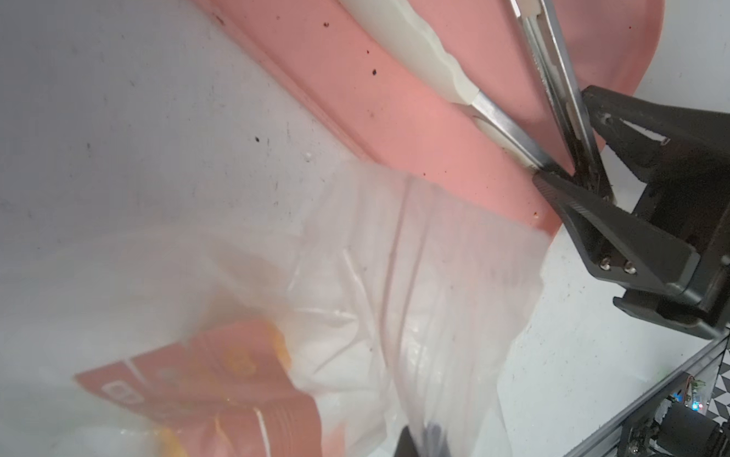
**What's the depth of pixel (509, 396) in this frame in centimeters?**
27.8 centimeters

**How far into the scene is pixel (72, 28), counting from the camera in centimeters?**
10.9 centimeters

**In this picture, how far from the camera is pixel (595, 412) in centimeters?**
37.4 centimeters

**Any idea how far pixel (72, 28) is from pixel (9, 285) in centimeters?**
7.1 centimeters

**Estimate depth: pixel (9, 285). Give it in centimeters.**
11.7 centimeters

**Which of pixel (658, 27) and pixel (723, 254) is at the front, depth-wise?**
Pixel (723, 254)

